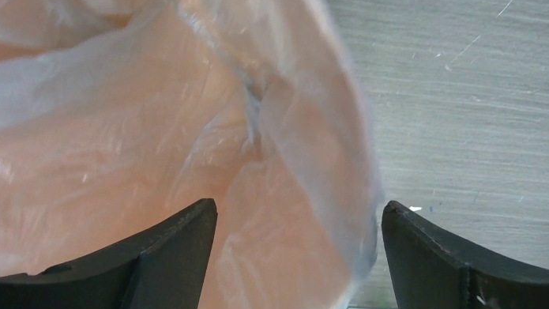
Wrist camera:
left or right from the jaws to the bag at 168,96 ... Left.
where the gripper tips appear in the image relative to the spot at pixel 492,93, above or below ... Below.
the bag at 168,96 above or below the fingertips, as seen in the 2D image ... Above.
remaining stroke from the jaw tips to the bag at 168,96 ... 18.4 centimeters.
